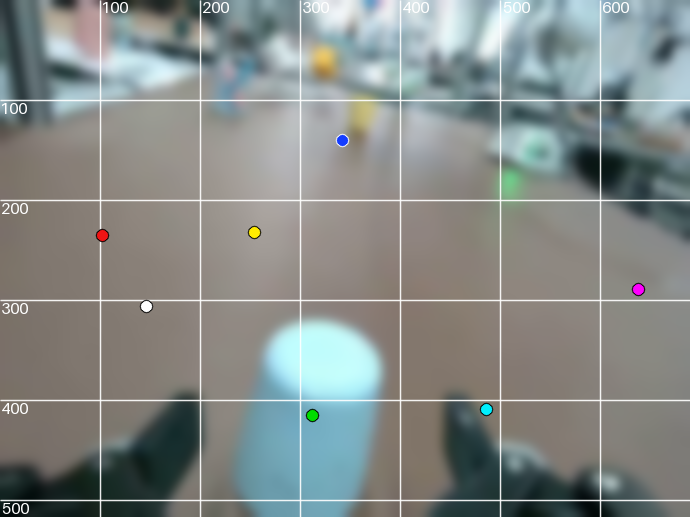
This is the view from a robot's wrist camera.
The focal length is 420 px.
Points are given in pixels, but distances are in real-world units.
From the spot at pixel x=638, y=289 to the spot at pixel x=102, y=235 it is 66.4 cm.
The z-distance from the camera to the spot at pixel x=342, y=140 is 96.8 cm.
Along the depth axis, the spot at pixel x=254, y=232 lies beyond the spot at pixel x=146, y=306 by 14.8 cm.
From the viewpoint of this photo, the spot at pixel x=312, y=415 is 18.3 cm away.
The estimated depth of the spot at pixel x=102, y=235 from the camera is 40.4 cm.
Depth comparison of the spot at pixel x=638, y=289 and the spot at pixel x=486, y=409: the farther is the spot at pixel x=638, y=289.
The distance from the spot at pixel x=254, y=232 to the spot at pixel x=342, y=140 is 56.0 cm.
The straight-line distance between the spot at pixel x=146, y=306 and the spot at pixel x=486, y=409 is 27.3 cm.
